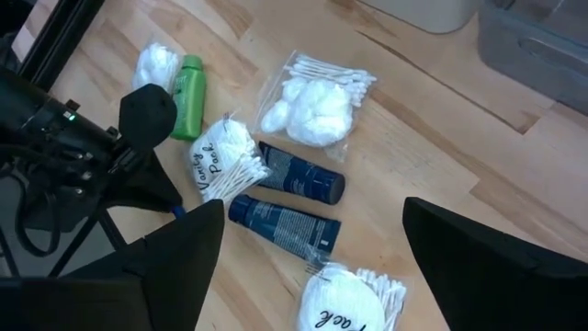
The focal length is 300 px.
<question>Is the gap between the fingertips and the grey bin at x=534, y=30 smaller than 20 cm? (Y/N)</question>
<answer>Y</answer>
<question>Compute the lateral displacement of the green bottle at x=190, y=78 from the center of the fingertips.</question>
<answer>left by 0.126 m</answer>
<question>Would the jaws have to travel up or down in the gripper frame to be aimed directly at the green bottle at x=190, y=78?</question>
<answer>up</answer>
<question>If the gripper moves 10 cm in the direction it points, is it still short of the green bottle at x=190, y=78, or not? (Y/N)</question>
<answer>Y</answer>
